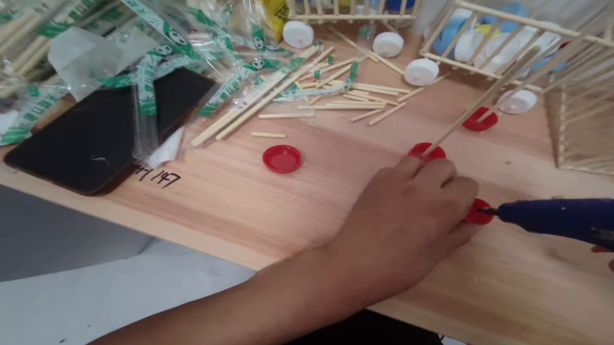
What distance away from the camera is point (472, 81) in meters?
0.267

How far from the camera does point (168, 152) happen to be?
0.230 m

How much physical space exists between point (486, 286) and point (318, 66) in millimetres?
312

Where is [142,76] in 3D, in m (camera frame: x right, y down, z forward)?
(-0.132, -0.103, 0.229)

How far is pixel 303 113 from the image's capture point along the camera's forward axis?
0.250m

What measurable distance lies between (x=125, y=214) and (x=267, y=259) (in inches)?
4.66

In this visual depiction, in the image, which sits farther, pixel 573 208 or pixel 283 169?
pixel 283 169

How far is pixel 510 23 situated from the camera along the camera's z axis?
187mm

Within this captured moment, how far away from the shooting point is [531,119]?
246 mm

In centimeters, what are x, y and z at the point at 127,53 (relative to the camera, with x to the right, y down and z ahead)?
(-15.7, -14.0, 25.2)

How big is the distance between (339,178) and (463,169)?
0.121 meters

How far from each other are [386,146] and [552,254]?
188mm

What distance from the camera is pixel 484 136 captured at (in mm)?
238

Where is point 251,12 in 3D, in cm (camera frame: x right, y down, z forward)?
(-5.2, -20.4, 26.3)

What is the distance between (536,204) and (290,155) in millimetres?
182

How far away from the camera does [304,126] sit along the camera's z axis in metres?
0.244

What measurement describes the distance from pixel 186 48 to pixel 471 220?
31.0 centimetres

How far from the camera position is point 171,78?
0.247 meters

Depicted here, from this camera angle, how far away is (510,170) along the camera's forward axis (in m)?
0.222
